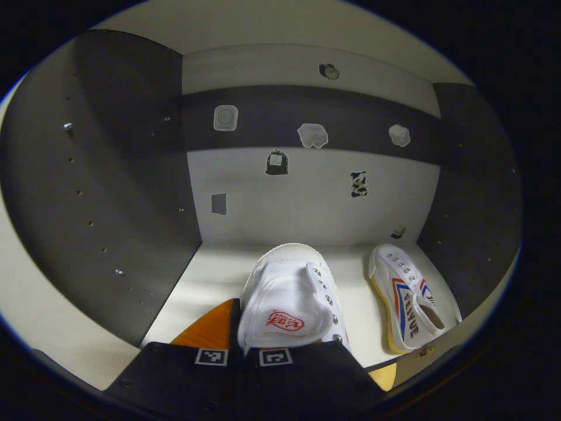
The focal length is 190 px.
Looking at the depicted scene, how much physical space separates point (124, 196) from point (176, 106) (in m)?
0.175

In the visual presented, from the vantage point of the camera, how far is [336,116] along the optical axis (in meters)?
0.239

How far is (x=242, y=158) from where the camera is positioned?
0.270m

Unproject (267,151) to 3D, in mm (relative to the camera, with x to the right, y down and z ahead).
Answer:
(-17, -100, 266)

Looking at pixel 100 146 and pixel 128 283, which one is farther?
pixel 128 283

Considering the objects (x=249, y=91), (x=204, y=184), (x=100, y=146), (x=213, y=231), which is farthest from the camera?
(x=213, y=231)

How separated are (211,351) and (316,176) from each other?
0.280 meters

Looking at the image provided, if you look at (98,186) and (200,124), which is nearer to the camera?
(98,186)

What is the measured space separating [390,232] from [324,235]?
0.512 ft

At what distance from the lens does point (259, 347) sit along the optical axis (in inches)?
2.88

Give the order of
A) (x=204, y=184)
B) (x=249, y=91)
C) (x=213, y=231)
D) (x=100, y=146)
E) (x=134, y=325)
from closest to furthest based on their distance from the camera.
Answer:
(x=100, y=146), (x=134, y=325), (x=249, y=91), (x=204, y=184), (x=213, y=231)

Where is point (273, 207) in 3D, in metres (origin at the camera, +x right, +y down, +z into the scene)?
(-0.012, -0.005, 0.316)

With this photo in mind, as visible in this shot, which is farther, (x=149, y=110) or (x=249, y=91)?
(x=249, y=91)

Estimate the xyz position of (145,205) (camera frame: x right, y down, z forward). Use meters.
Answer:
(-0.152, -0.007, 0.172)

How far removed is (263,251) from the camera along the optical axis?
345mm

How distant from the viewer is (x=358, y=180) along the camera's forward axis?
29.3 cm

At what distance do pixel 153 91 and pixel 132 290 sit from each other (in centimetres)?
27.6

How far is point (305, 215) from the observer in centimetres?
32.6

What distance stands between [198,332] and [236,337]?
0.023 metres

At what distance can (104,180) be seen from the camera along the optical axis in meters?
0.106

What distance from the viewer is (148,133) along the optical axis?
15.9 cm

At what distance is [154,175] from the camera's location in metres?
0.185

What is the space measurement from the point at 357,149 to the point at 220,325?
0.303 meters
